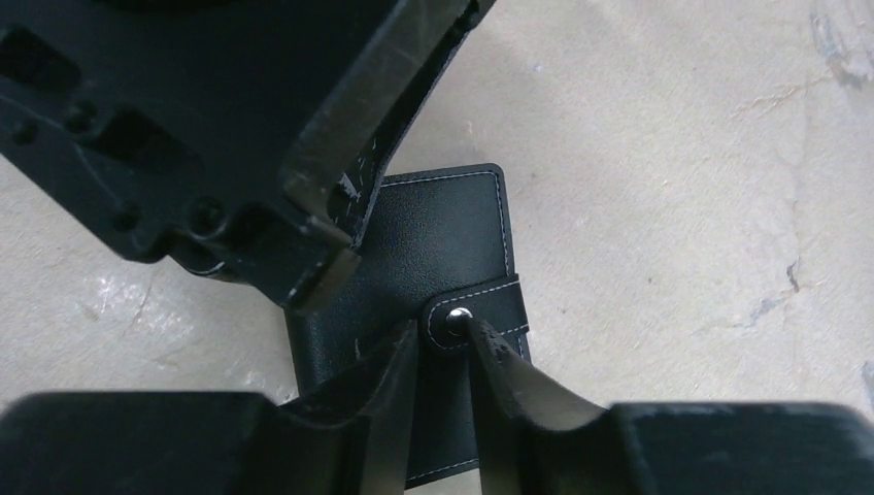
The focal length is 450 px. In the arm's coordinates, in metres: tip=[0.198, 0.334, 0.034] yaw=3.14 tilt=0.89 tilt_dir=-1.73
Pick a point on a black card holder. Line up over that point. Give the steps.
Black card holder: pixel (435, 250)
Going straight down, the gripper lands at: (439, 332)
Gap right in the image: about -0.001 m
Gap up in the image: about 0.027 m
Image right, in the arm's axes = (cos(yaw), sin(yaw)) = (cos(3.14), sin(3.14)) = (-1.000, 0.002)
Image up, in the arm's axes = (-sin(yaw), cos(yaw)) = (-0.002, -1.000)
Move = gap right * image right + gap up * image up = -0.001 * (-1.000, 0.002) + 0.027 * (-0.002, -1.000) = (0.001, -0.027) m
Target = tip + move = (0.198, 0.334) + (0.001, -0.027) = (0.199, 0.307) m
Length of the move = sqrt(0.001^2 + (-0.027)^2) = 0.027 m
Lined up already (within 0.02 m)? 0.027 >= 0.02, so no
